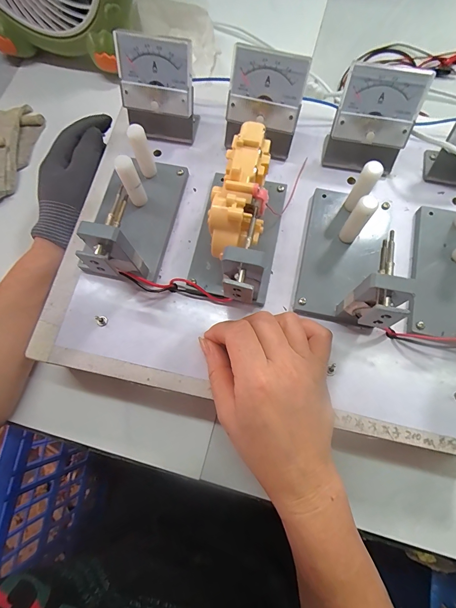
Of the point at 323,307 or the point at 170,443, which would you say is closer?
the point at 323,307

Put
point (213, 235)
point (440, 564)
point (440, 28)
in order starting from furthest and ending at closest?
point (440, 28)
point (440, 564)
point (213, 235)

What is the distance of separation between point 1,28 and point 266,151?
42.8 cm

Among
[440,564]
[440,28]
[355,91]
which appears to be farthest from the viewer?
[440,28]

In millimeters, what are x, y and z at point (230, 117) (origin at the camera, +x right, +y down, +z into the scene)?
(2, -166, 284)

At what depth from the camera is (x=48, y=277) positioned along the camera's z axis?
0.978ft

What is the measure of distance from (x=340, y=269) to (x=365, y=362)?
0.080 metres

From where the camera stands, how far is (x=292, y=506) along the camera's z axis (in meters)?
0.207

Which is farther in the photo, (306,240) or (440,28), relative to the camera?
(440,28)

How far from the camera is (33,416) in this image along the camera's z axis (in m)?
0.316

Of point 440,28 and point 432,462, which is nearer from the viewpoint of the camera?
point 432,462

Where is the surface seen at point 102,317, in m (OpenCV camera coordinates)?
(-0.106, 0.011, 0.270)

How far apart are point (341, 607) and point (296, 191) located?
1.051 ft

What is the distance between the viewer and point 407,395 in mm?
256

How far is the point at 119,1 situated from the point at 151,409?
1.474 ft

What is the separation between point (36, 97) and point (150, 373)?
43.0cm

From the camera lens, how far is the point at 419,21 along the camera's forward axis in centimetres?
45.9

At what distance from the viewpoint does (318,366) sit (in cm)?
23.2

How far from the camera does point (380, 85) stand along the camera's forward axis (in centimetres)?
25.7

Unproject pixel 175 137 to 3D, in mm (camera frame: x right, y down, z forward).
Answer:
(-52, -164, 315)

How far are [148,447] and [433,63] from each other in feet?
1.954

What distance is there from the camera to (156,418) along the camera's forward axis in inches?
12.45

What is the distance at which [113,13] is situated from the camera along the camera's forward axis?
1.202 feet
